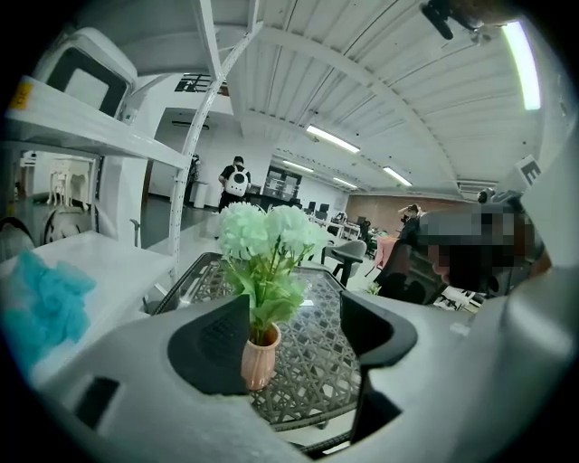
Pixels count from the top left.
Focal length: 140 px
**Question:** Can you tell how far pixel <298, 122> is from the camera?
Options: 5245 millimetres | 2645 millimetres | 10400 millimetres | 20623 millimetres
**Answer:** 2645 millimetres

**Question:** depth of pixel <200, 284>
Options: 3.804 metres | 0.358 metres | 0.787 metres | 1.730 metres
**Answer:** 0.358 metres

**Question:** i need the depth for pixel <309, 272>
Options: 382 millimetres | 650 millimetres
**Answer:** 650 millimetres

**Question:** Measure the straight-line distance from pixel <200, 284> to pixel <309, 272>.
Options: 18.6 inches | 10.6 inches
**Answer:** 18.6 inches

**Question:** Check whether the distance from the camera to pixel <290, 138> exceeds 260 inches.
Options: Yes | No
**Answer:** No

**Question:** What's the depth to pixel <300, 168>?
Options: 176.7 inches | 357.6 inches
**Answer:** 176.7 inches

